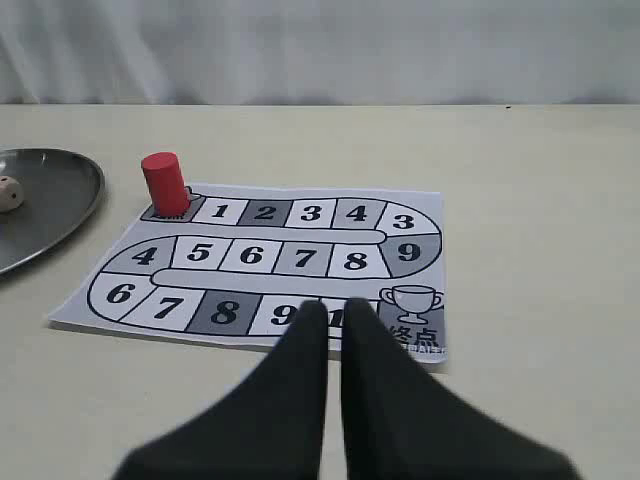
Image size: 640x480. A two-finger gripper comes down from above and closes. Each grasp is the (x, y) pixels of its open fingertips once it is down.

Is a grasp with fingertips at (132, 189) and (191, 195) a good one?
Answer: Yes

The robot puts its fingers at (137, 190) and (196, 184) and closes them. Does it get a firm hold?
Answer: Yes

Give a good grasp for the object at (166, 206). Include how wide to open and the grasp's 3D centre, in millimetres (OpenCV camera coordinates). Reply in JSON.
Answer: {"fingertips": [[137, 194], [194, 181]], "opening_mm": 56, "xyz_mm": [-150, -32, 487]}

